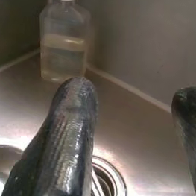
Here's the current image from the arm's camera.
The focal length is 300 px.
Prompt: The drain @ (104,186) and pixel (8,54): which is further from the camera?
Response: Pixel (8,54)

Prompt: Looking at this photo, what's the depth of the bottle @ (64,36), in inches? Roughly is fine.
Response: 19 in

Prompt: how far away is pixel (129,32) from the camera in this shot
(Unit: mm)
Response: 482 mm

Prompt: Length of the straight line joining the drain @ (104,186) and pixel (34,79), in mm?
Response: 244 mm

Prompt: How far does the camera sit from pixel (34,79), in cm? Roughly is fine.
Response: 54 cm

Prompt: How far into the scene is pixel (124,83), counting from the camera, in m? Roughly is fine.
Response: 0.54 m

